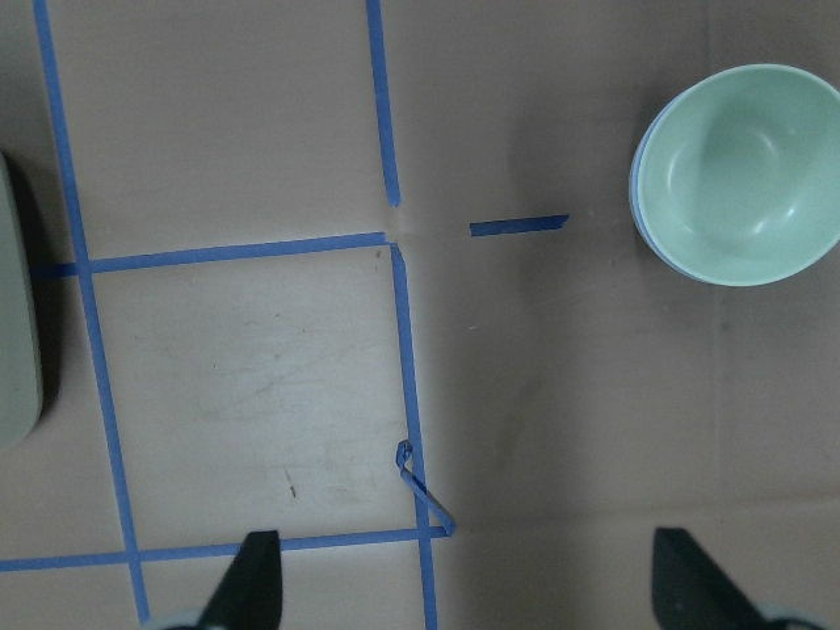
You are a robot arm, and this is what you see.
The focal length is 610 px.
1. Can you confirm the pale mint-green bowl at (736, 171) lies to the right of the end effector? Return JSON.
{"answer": true}
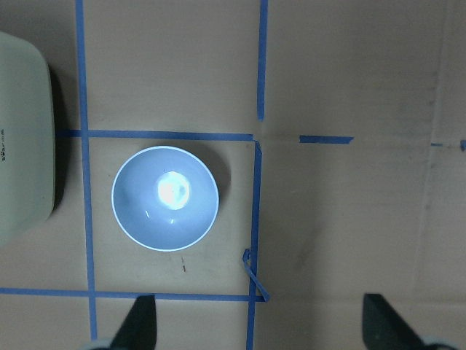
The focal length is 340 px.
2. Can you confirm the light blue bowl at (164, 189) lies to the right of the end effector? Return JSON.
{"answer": false}
